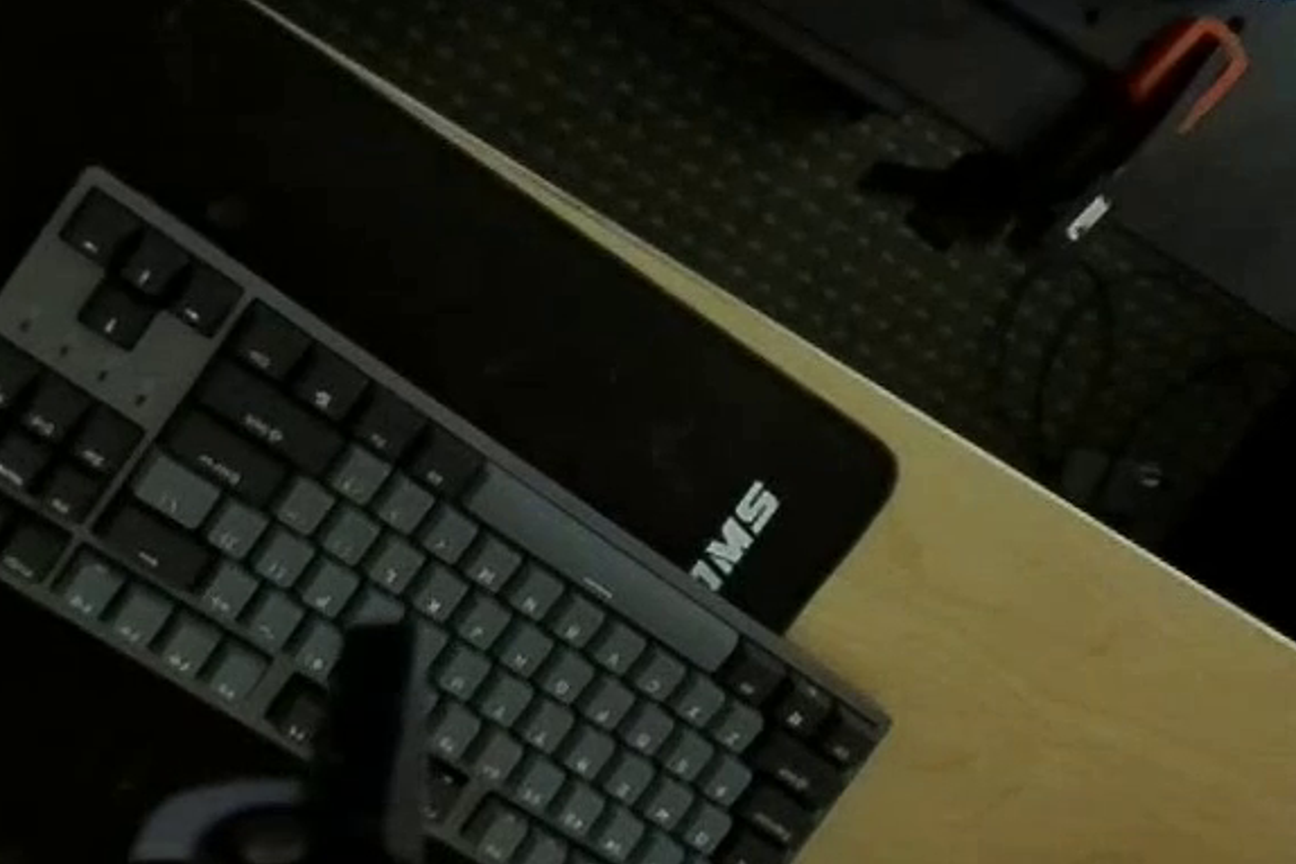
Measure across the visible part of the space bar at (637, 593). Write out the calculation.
Real size ≈ 11.0 cm
Endpoints: (478, 486), (727, 653)
Apparent size = √((727 - 478)² + (653 - 486)²) = 300 px
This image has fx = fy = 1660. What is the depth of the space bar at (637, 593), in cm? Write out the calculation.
Distance from the camera = focal length · real size / apparent size = 1660 · 11.0 / 300 = 60.9 cm
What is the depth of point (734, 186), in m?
1.394
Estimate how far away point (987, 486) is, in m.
0.633
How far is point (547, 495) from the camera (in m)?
0.586
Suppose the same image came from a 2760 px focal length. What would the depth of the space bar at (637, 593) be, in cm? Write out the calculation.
Distance from the camera = focal length · real size / apparent size = 2760 · 11.0 / 300 = 101.2 cm
